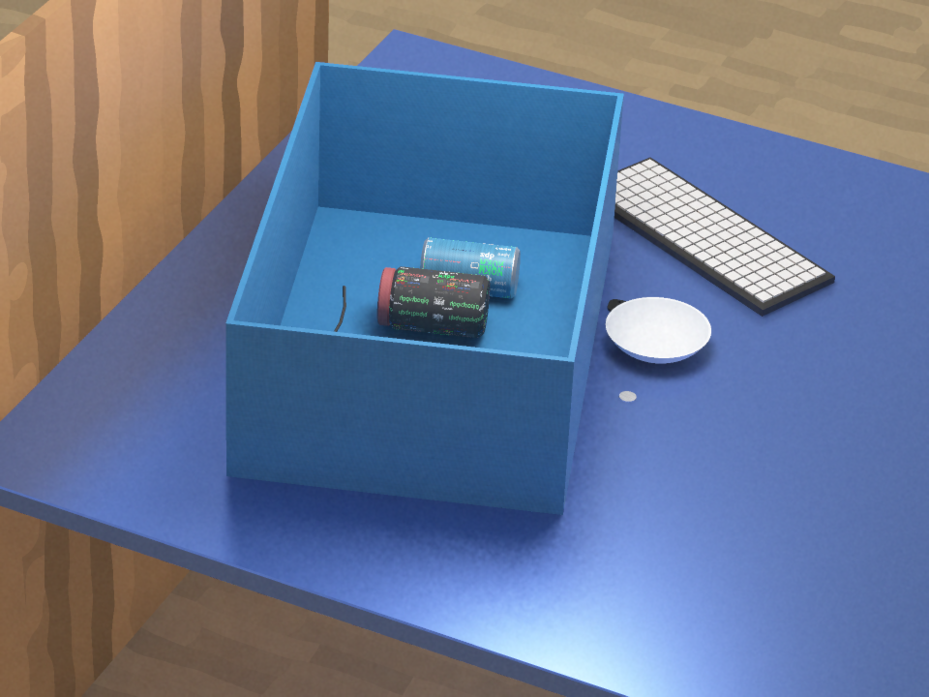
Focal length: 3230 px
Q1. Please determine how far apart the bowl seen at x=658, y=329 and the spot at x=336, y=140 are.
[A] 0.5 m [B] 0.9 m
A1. A

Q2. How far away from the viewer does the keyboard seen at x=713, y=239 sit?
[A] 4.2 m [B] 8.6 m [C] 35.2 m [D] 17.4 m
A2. A

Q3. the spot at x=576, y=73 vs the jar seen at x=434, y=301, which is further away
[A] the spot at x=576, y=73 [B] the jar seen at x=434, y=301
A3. A

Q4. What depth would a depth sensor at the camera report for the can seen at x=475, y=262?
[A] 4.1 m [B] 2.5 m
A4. A

